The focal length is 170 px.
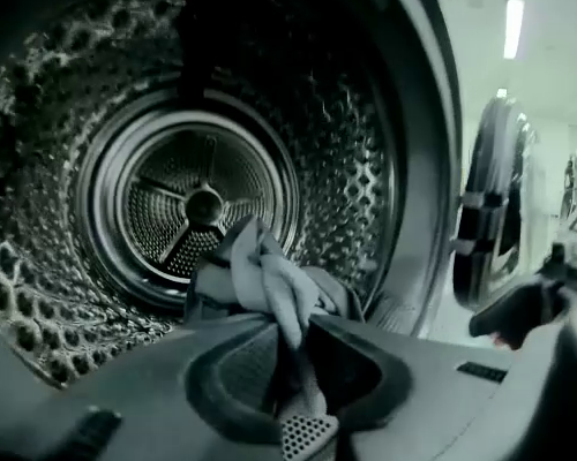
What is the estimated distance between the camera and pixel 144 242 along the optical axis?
355 millimetres

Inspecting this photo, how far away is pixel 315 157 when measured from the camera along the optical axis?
45.1cm

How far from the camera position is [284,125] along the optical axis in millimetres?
440

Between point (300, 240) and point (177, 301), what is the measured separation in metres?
0.401

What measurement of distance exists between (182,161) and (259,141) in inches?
8.50

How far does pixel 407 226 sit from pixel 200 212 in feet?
1.517

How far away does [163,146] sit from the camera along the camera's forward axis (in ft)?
1.123

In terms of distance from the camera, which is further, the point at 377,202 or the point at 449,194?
the point at 377,202

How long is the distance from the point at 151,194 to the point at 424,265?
0.562 meters

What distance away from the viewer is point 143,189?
0.336 meters

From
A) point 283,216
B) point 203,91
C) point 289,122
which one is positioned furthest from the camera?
point 283,216

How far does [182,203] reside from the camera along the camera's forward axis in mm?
398

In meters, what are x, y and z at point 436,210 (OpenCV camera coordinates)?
(0.205, -0.028, 0.195)

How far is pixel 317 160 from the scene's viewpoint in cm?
45.1

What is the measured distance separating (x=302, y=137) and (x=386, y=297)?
430 millimetres

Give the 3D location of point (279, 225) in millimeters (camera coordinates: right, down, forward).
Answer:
(-28, -17, 563)

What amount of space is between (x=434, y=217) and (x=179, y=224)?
0.522 metres

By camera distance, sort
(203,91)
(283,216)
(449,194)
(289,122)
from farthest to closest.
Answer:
(283,216) → (289,122) → (203,91) → (449,194)

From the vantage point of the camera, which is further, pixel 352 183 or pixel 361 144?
pixel 352 183

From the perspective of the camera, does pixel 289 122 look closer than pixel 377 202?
No

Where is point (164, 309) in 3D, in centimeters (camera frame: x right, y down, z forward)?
(-29.8, 19.0, 34.8)

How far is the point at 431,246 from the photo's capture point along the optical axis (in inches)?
8.27

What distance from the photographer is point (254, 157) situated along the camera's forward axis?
1.588 ft
